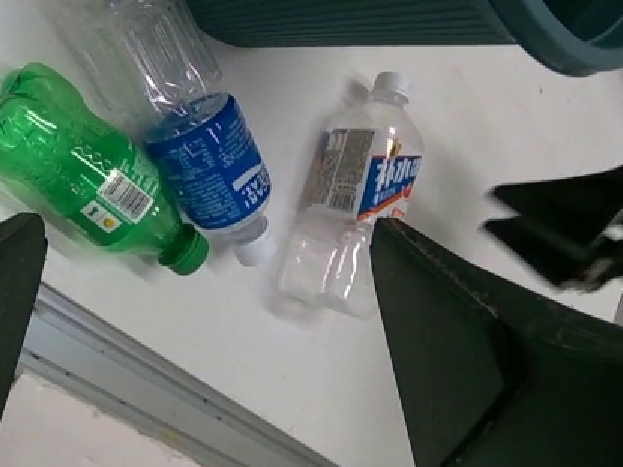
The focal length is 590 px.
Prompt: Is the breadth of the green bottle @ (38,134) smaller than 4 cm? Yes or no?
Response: no

